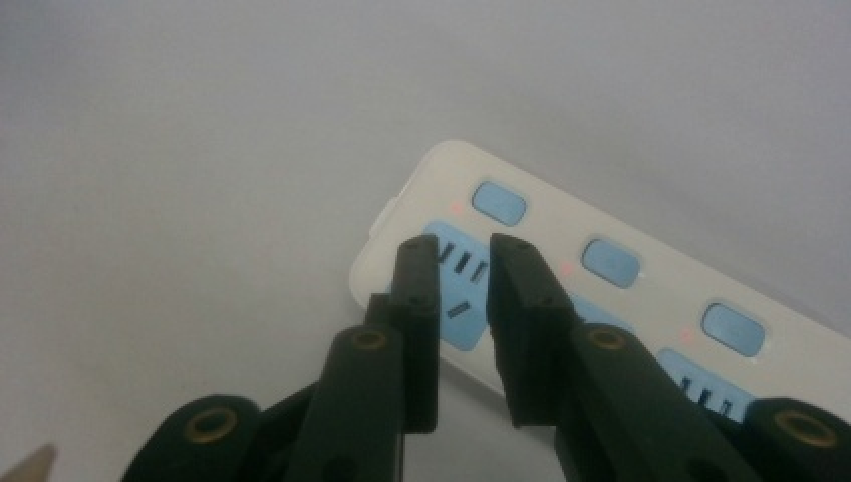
Pick the item nearer the photo's right edge: the chosen pale blue switch or the white power strip?
A) the chosen pale blue switch B) the white power strip
Answer: B) the white power strip
After img = np.flipud(img), which side of the white power strip is the chosen pale blue switch on, right or left?
A) left B) right
Answer: A) left
Compared with the chosen pale blue switch, does the white power strip have more room between it and the photo's bottom edge?
A) no B) yes
Answer: A) no
